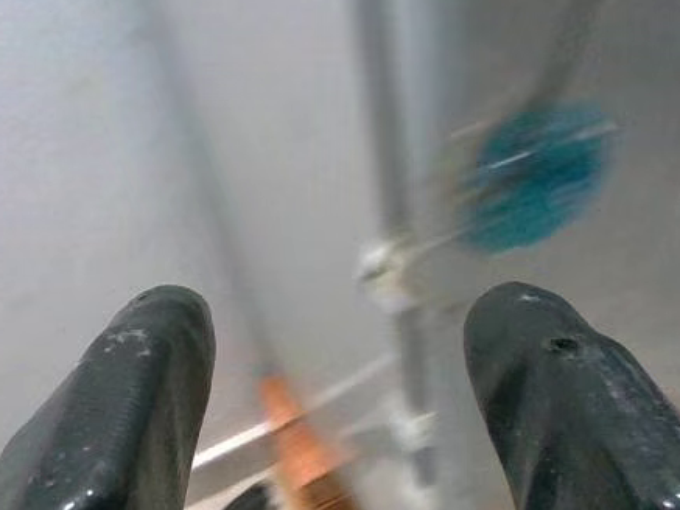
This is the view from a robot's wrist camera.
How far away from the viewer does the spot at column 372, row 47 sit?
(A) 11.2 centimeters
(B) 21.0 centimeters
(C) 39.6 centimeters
(B)
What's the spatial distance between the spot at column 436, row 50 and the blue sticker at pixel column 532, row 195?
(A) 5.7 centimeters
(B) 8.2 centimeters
(B)
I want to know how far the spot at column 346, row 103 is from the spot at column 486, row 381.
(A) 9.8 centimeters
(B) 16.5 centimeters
(B)
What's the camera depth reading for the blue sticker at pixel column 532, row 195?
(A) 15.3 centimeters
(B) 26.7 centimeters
(B)
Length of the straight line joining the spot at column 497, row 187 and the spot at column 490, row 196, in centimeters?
0.4 centimeters
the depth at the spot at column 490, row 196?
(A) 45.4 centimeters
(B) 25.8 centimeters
(B)
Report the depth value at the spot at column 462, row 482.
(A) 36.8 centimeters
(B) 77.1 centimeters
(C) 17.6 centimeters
(A)
